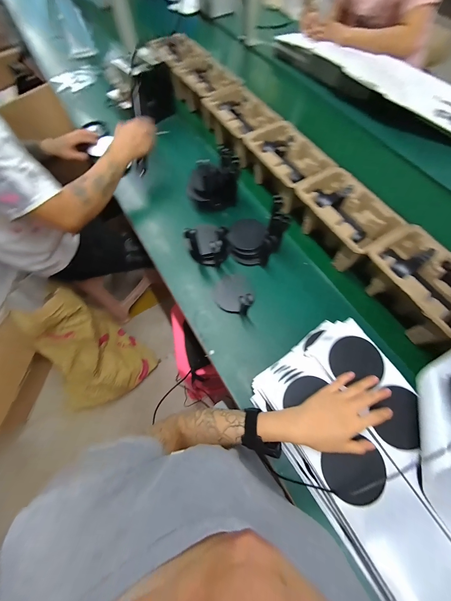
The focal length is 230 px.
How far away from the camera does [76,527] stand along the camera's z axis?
7.41 inches

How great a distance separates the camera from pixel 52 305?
76.8 centimetres

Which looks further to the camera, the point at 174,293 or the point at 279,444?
the point at 174,293

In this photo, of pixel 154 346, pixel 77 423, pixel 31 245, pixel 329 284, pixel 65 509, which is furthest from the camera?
pixel 154 346

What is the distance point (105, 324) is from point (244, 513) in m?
1.055

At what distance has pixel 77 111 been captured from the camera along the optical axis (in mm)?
904

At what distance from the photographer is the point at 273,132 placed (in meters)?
0.645

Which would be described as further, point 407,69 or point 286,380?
point 407,69

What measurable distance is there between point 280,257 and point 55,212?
1.786ft

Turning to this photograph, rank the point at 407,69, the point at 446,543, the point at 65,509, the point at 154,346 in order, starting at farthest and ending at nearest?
the point at 154,346, the point at 407,69, the point at 446,543, the point at 65,509

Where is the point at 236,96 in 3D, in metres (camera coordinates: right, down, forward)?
(0.033, -0.625, 0.713)

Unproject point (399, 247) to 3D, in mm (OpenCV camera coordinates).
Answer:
(396, -121, 530)

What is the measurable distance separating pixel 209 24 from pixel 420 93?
1.069 m

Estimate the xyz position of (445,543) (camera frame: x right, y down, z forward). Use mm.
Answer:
(303, 335, 321)

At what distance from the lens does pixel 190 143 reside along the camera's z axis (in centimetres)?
82.6

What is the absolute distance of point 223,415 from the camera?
1.334 ft

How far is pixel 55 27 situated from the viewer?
0.957 metres

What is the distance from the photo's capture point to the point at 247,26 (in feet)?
3.250

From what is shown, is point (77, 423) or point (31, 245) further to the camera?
point (77, 423)

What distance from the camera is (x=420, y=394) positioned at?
37.8cm

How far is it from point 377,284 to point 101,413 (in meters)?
1.223

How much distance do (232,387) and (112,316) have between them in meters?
0.886

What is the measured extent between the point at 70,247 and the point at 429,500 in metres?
1.053
